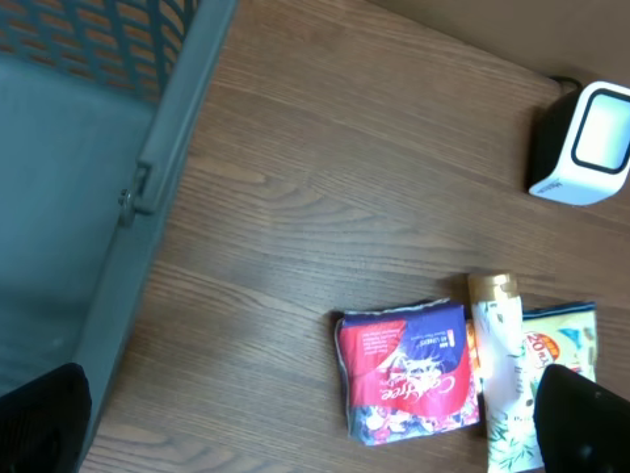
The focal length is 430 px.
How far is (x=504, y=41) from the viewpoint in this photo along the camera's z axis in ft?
1.740

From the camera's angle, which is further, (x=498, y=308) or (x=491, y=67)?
(x=491, y=67)

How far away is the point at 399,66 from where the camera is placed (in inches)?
20.51

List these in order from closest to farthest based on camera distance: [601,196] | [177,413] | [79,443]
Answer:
1. [79,443]
2. [177,413]
3. [601,196]

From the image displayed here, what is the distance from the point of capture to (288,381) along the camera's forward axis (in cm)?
44.5

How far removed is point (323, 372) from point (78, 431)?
0.386 meters

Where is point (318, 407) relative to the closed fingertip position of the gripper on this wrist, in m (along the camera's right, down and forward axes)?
(0.006, 0.147, 0.353)

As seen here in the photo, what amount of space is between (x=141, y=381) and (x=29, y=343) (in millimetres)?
106

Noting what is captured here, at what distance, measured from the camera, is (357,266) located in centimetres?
47.7

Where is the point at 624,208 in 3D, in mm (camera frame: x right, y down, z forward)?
(404, -37, 561)

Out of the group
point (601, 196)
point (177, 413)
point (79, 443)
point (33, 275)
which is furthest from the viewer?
point (601, 196)

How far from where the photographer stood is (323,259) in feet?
1.542

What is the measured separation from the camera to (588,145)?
0.475 metres

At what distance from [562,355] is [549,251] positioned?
5.06 inches

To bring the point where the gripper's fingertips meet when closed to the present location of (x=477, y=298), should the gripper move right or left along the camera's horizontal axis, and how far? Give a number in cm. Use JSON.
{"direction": "right", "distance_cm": 17.7}

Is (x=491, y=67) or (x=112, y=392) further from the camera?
(x=491, y=67)

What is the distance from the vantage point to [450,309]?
1.441ft

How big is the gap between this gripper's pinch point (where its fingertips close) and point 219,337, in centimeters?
36.2

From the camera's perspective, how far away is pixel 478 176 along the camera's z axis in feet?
1.718

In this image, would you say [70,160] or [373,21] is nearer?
[70,160]

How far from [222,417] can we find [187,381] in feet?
0.167

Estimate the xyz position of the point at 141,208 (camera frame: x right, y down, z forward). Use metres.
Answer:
(-0.071, -0.012, 0.173)

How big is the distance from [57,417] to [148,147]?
119 millimetres

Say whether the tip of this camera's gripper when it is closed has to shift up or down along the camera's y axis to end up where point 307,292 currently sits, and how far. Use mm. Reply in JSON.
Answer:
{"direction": "down", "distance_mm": 26}

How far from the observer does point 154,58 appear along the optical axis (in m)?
0.344

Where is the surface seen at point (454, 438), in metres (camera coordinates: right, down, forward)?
(0.155, 0.224, 0.473)

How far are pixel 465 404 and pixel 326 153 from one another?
11.85 inches
